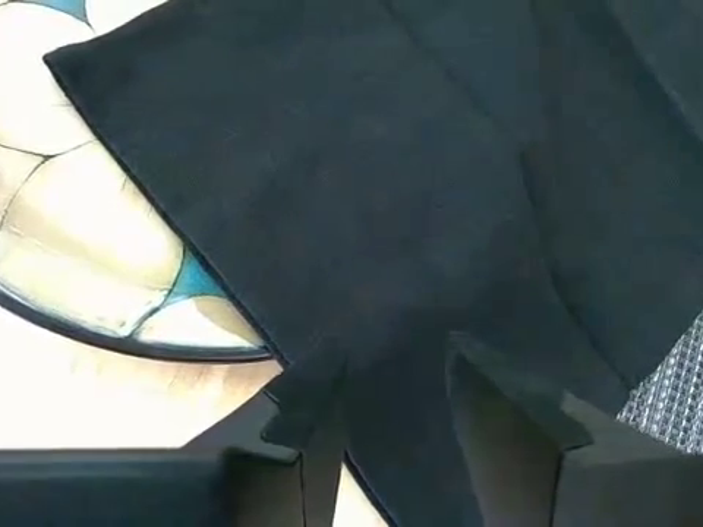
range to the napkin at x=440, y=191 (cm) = 18.0
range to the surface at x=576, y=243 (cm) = 20.1
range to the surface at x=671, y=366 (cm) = 21.3
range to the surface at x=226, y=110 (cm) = 16.4
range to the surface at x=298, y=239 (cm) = 16.3
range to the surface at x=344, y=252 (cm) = 16.6
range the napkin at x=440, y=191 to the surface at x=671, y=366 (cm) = 13.9
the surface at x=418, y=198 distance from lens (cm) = 17.7
